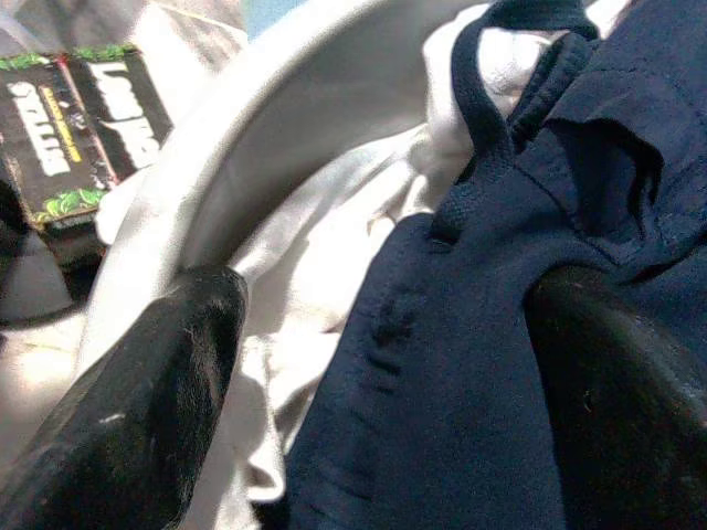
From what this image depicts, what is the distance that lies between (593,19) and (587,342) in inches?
4.01

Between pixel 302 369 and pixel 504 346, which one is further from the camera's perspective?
pixel 302 369

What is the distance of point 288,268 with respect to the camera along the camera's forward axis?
0.136 metres

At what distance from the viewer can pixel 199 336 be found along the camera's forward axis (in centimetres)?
7.2

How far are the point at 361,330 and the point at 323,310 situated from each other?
0.014 meters

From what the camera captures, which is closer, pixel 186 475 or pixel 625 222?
pixel 186 475

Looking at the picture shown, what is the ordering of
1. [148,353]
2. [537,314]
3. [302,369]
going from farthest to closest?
[302,369] > [537,314] > [148,353]

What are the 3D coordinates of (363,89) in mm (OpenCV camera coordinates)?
(3, -56, 143)

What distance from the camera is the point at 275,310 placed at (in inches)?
5.10

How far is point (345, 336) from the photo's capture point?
0.124 m

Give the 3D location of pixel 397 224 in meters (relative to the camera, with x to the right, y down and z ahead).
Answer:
(0.013, -0.012, 0.137)

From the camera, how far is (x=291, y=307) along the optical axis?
131 mm

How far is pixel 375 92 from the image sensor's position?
0.478ft

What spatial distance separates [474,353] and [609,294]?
0.027m

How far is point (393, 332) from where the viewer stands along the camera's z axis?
114 millimetres

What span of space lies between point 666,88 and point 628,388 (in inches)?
2.79

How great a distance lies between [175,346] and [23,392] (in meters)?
0.714

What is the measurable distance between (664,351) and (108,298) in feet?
0.339

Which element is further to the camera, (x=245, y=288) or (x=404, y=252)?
(x=404, y=252)

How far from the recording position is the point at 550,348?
0.083 meters

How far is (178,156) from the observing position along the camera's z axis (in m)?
0.102

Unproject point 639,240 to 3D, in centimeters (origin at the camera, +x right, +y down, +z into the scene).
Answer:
(6.4, -0.5, 10.0)

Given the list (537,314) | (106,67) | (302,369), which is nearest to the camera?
(537,314)
